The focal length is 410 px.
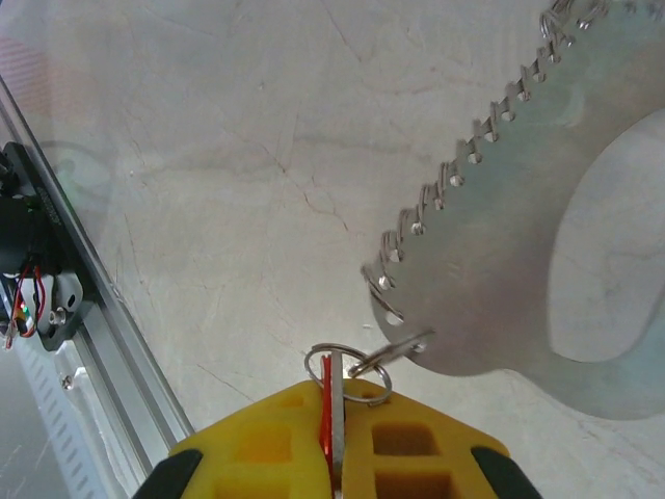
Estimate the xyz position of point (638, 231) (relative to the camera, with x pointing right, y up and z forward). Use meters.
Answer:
(0.108, 0.007, 0.141)

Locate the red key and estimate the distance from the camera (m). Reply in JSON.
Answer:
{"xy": [327, 406], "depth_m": 0.074}

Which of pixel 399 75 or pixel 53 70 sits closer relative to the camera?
pixel 399 75

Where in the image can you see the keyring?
(381, 369)

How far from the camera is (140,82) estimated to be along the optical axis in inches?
11.55

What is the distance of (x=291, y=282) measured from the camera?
21.4 cm

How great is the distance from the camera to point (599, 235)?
0.482ft

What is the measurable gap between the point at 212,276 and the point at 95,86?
0.206m

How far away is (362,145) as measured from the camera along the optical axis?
0.651 ft

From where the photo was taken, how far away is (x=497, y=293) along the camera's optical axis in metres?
0.162

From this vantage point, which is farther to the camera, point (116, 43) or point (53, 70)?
point (53, 70)

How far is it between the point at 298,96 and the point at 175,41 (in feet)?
0.399

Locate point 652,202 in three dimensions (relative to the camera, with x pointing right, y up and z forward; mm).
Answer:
(112, 17, 140)

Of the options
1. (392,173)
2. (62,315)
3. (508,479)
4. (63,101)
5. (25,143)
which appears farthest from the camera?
(25,143)

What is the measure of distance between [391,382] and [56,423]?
28.4cm

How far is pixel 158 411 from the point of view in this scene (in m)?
0.258

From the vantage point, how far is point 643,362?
138 mm

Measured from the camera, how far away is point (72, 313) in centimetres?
30.1

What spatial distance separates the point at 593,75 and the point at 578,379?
0.112m

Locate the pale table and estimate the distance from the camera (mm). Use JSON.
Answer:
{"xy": [209, 156], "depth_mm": 252}
